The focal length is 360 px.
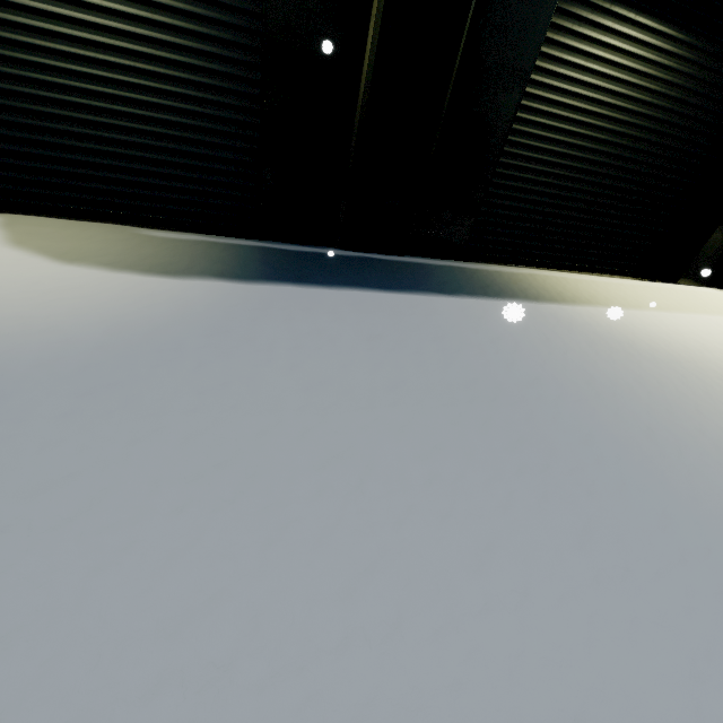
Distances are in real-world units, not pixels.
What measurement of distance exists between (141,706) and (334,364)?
2.00 m

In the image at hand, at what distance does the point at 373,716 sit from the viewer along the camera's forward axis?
1.22 m

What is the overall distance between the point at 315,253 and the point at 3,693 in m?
4.21

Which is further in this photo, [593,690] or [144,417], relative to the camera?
[144,417]

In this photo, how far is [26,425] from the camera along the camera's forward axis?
1.84 m

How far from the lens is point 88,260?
129 inches

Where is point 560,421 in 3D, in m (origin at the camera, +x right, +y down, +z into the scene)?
(1.52, 0.46, 2.76)

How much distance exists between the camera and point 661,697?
1434mm

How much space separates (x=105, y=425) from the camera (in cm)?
194

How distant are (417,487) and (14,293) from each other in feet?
10.6

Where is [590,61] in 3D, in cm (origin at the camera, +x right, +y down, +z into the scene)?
(298, -390, 470)

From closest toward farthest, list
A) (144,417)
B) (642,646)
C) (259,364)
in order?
(642,646)
(144,417)
(259,364)

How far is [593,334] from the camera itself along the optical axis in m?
4.20

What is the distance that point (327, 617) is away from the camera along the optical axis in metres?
1.43

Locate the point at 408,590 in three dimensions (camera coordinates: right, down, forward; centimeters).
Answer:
(20, 100, 158)

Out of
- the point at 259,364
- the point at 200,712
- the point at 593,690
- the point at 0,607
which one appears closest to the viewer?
the point at 200,712

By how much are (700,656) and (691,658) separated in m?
0.05

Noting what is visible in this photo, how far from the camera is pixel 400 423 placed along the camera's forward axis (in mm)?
2395

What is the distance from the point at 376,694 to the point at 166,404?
1733 millimetres

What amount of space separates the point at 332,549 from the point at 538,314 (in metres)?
3.81

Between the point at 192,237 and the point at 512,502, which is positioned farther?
the point at 192,237

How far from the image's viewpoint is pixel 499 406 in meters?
2.77
